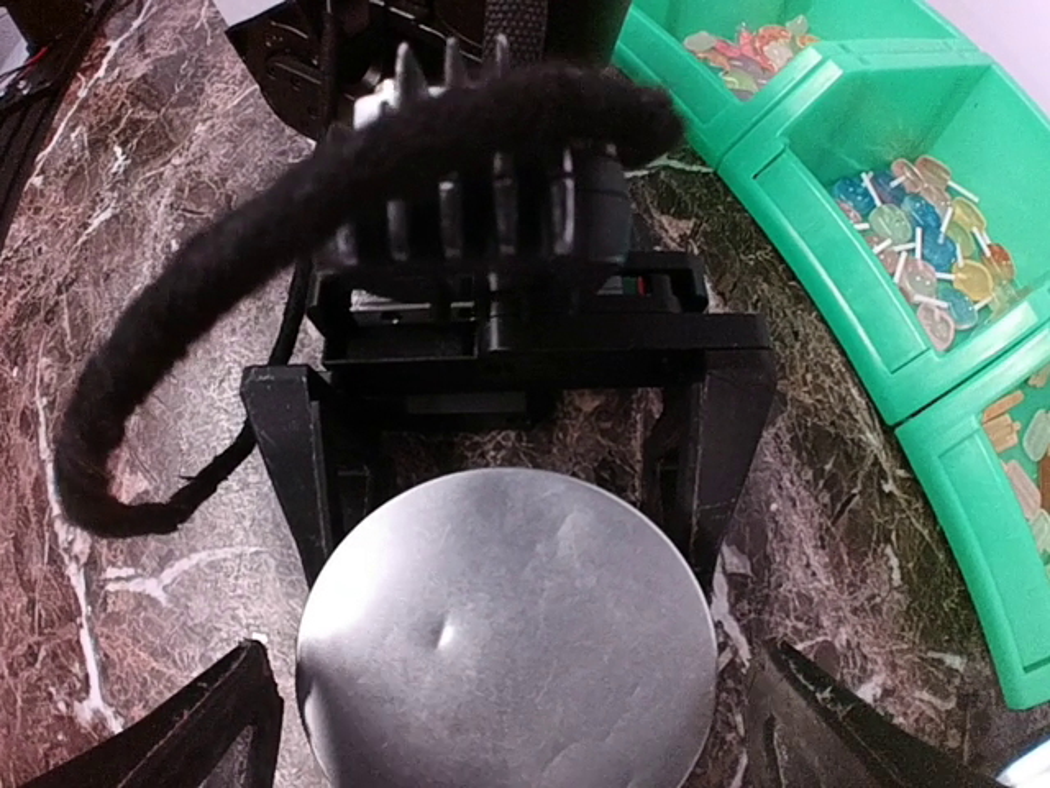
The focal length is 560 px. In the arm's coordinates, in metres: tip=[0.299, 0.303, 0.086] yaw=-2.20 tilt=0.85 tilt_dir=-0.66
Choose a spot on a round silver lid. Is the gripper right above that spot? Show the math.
Round silver lid: at (504, 631)
Where the gripper would land: (511, 680)
Gap right in the image ≈ -0.001 m
Gap up in the image ≈ 0.009 m
Image right, in the arm's axes = (cos(yaw), sin(yaw)) = (cos(-2.20), sin(-2.20)) = (-0.589, -0.808)
Image up, in the arm's axes = (-sin(yaw), cos(yaw)) = (0.808, -0.589)
Move = gap right × image right + gap up × image up = -0.001 × (-0.589, -0.808) + 0.009 × (0.808, -0.589) = (0.008, -0.004) m
New position = tip + move = (0.299, 0.303) + (0.008, -0.004) = (0.307, 0.299) m
Distance to move = √(0.008² + (-0.004)²) = 0.009 m
Lined up (within 0.02 m)? 0.009 < 0.02, so yes
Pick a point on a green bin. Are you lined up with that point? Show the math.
Green bin: at (865, 110)
Where the gripper would land: (511, 680)
Gap right in the image ≈ 0.151 m
Gap up in the image ≈ 0.192 m
Image right, in the arm's axes = (cos(yaw), sin(yaw)) = (cos(-2.20), sin(-2.20)) = (-0.589, -0.808)
Image up, in the arm's axes = (-sin(yaw), cos(yaw)) = (0.808, -0.589)
Move = gap right × image right + gap up × image up = 0.151 × (-0.589, -0.808) + 0.192 × (0.808, -0.589) = (0.066, -0.235) m
New position = tip + move = (0.299, 0.303) + (0.066, -0.235) = (0.365, 0.068) m
Distance to move = √(0.066² + (-0.235)²) = 0.244 m
Lined up (within 0.02 m)? 0.244 ≥ 0.02, so no
